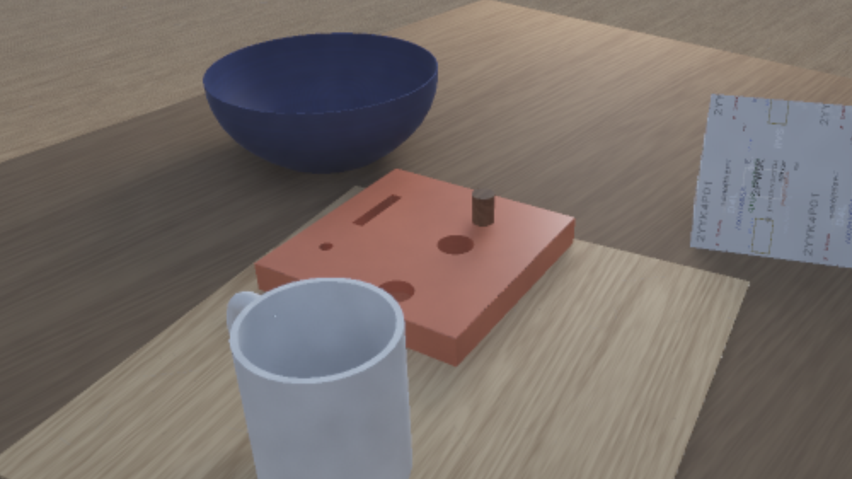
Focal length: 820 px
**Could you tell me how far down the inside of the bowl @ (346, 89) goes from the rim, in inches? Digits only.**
2.3

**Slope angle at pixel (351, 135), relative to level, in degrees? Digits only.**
74

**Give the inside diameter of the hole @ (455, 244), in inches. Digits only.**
0.9

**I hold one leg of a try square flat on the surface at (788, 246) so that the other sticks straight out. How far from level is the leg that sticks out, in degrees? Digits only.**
40

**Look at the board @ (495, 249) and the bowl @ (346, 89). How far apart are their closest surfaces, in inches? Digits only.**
0.8

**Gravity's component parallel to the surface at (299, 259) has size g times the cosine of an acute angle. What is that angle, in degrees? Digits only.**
90

